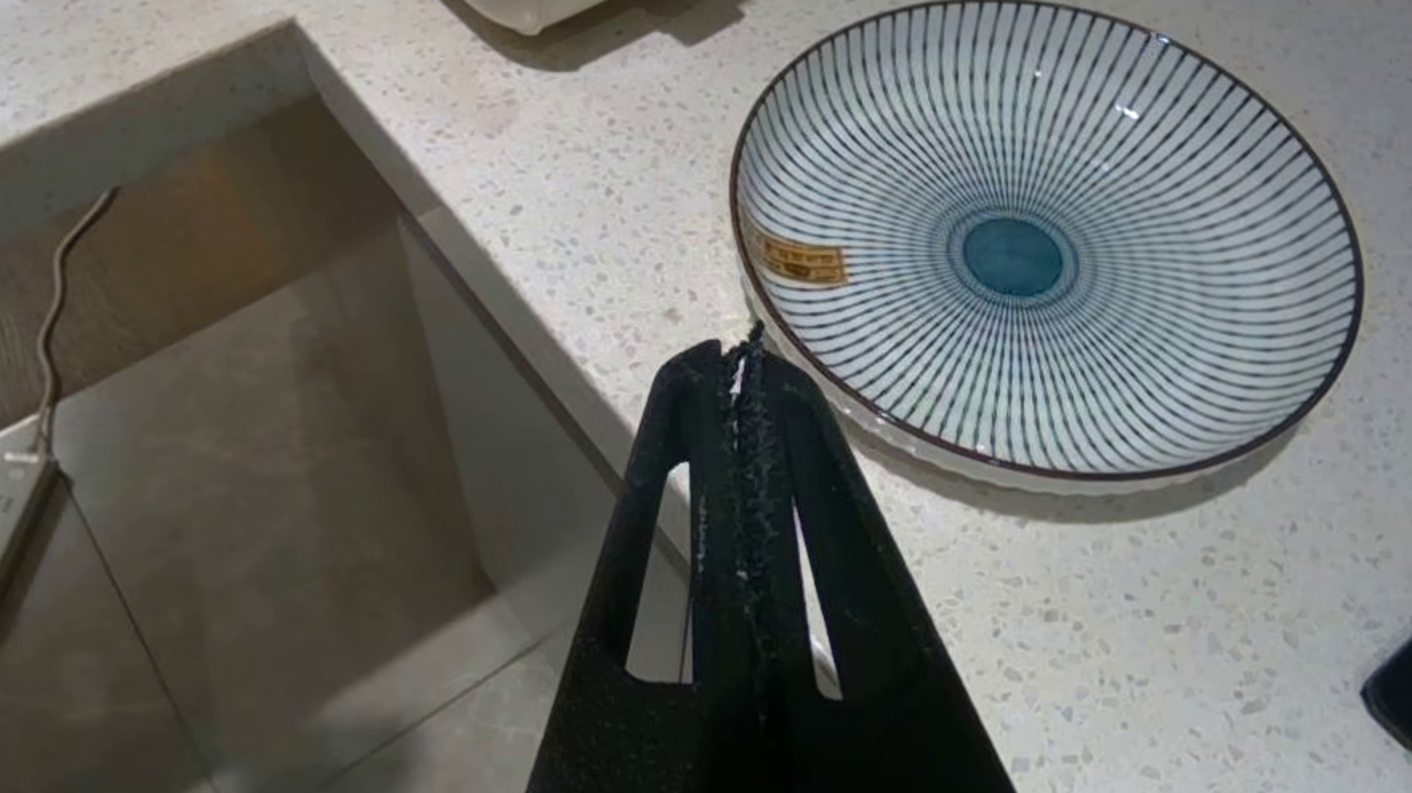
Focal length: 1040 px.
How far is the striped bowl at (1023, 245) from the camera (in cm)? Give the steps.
Physical size ~ 18.3 cm
Edge pixels: (739, 245), (1358, 245)
Size in pixels = 1358 - 739 = 619 px
Depth = focal length * physical size / size in pixels = 1040 * 18.3 / 619 = 30.7 cm
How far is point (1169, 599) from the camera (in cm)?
28.3
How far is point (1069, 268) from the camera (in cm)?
32.6
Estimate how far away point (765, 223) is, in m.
0.323
